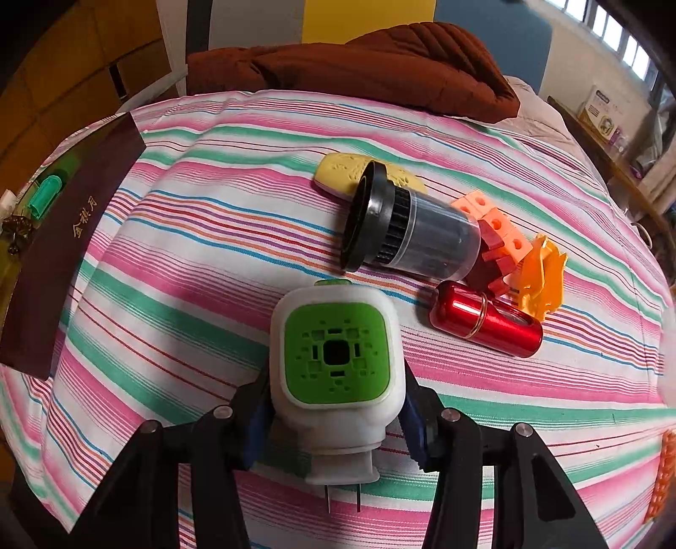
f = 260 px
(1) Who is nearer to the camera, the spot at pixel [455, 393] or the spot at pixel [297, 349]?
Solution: The spot at pixel [297, 349]
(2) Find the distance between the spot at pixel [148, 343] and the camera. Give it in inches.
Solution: 4.5 in
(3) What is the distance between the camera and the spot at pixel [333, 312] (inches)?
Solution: 3.5 in
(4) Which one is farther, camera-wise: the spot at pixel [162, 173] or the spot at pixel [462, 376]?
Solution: The spot at pixel [162, 173]
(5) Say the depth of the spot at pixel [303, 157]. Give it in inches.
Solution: 7.2 in
